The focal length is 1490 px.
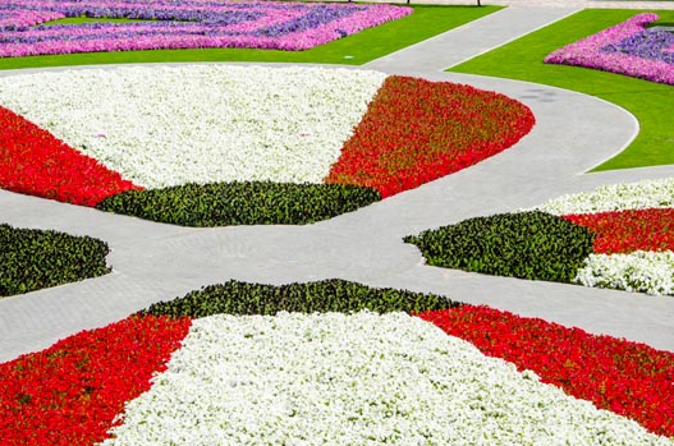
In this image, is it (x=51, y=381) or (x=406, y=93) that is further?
(x=406, y=93)

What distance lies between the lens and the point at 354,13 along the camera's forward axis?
55074 millimetres

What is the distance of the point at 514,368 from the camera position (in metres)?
22.2

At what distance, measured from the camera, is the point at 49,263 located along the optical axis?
26880 mm

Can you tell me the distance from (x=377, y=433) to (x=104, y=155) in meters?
16.3

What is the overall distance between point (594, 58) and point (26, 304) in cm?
2554

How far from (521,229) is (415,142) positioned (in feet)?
24.2

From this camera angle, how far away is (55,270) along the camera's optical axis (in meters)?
26.6

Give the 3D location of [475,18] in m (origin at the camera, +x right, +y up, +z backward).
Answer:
(5.14, 7.63, -55.80)

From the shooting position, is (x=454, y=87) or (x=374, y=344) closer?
(x=374, y=344)

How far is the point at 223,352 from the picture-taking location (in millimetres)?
22745

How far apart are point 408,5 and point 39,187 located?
29.1 metres

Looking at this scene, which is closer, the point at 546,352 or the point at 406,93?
the point at 546,352

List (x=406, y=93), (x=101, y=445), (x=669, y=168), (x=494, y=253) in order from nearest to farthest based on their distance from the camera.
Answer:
(x=101, y=445), (x=494, y=253), (x=669, y=168), (x=406, y=93)

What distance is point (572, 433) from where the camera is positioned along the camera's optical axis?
1993cm

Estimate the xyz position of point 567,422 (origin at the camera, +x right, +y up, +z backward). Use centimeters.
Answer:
(309, -268, -2035)

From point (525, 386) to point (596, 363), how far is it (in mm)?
1426

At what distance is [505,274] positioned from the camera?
2688 centimetres

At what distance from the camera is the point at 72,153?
113ft

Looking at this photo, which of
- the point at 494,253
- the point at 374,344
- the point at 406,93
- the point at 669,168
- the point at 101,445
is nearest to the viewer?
the point at 101,445

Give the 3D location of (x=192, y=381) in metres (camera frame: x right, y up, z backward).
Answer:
(-2.10, -2.31, -21.65)

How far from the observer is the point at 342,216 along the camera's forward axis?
30260 mm

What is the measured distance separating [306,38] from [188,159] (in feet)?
52.7
